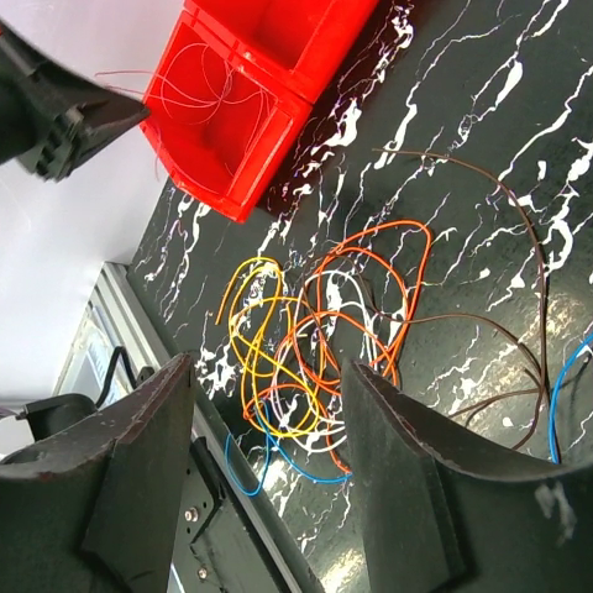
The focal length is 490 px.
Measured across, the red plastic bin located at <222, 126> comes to 119 millimetres.
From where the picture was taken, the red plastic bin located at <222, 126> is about 524 millimetres away.
